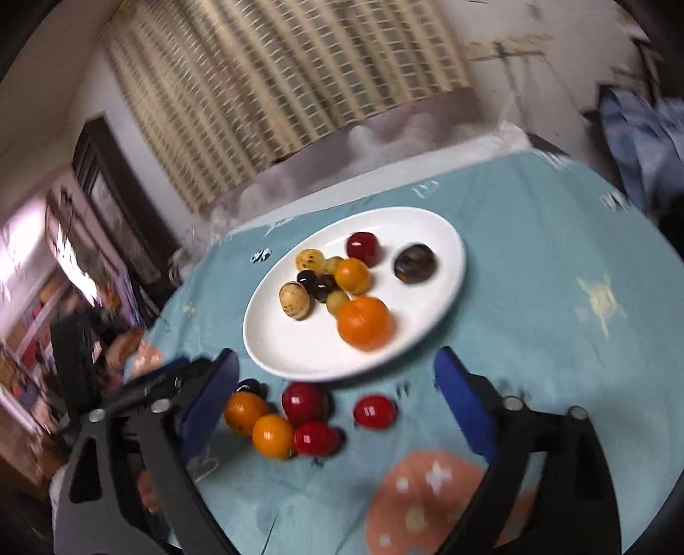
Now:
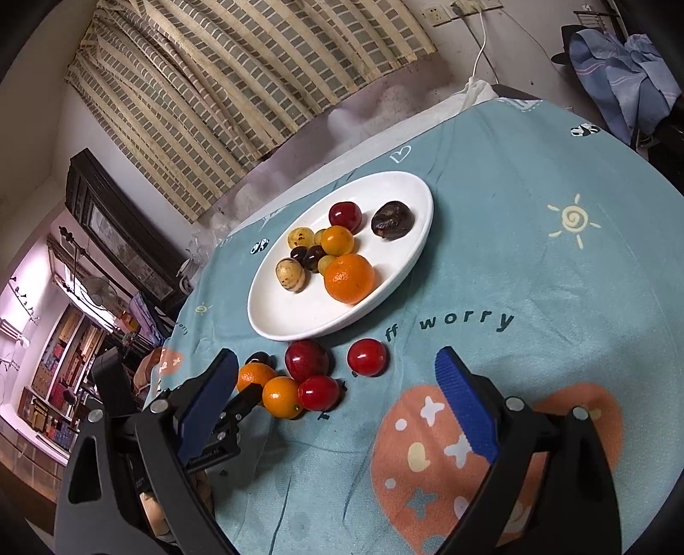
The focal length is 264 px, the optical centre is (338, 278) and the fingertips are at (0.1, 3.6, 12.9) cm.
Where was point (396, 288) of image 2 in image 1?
[414, 345]
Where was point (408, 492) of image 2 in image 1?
[402, 550]
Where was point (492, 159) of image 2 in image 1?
[526, 217]
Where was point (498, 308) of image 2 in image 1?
[519, 384]
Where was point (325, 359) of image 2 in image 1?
[324, 401]
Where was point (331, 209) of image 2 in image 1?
[350, 237]
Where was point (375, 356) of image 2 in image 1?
[384, 414]
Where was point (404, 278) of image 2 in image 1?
[425, 336]
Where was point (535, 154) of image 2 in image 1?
[570, 222]
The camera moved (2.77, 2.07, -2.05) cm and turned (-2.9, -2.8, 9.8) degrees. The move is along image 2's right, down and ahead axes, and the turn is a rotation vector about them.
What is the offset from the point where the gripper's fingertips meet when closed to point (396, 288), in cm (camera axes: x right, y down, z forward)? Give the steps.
In image 1: (414, 345)
Lens distortion: too large to triangulate
Estimated depth: about 21.2 cm
Right of the camera = (x - centre x) * depth / focal length = (396 - 338) * 21.2 / 264 = 4.7 cm
Down from the camera = (y - centre y) * depth / focal length = (288 - 278) * 21.2 / 264 = 0.8 cm
Offset = (right, down, depth) - fingertips = (4.7, 0.8, 21.2) - (0.1, 3.6, 12.9) = (4.6, -2.8, 8.3) cm
Would closing now pinch that exact spot? no
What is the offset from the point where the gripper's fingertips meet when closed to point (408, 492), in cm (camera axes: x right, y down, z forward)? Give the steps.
In image 1: (402, 550)
Lens distortion: too large to triangulate
Estimated depth: about 11.3 cm
Right of the camera: about 4.1 cm
Down from the camera: about 12.7 cm
Offset = (right, down, depth) - fingertips = (4.1, 12.7, 11.3) - (0.1, 3.6, 12.9) = (4.0, 9.1, -1.6) cm
Would closing now pinch that exact spot? no
